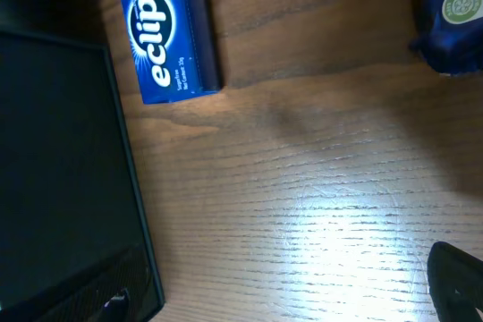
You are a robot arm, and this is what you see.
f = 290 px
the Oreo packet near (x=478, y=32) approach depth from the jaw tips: 27 mm
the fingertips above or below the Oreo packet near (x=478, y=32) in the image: Below
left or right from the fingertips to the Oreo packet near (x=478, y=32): Right
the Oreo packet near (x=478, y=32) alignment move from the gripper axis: Right by 61 mm / up by 70 mm
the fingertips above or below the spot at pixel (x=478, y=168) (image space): Below
